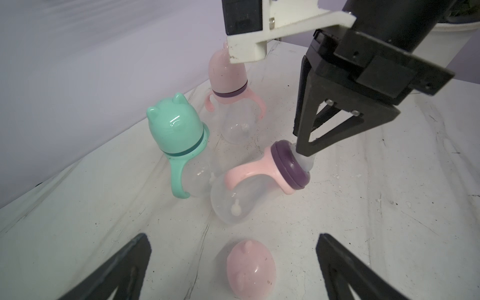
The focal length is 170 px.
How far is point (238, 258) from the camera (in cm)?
21.7
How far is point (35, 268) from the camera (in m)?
0.30
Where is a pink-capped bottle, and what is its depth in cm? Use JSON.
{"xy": [272, 176], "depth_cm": 20.4}
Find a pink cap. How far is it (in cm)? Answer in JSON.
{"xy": [250, 264], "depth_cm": 20.8}
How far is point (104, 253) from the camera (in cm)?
29.4
